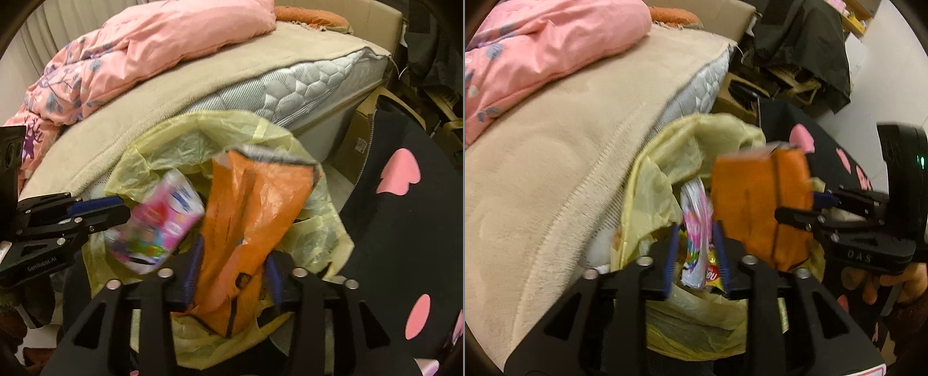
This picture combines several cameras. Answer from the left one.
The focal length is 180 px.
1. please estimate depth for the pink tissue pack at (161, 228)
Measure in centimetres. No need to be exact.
18
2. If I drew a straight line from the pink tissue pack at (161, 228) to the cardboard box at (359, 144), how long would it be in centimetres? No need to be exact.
68
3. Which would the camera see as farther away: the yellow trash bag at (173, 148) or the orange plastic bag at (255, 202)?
yellow trash bag
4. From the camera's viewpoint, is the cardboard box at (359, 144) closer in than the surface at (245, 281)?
No.
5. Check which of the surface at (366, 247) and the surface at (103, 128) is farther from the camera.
surface at (103, 128)
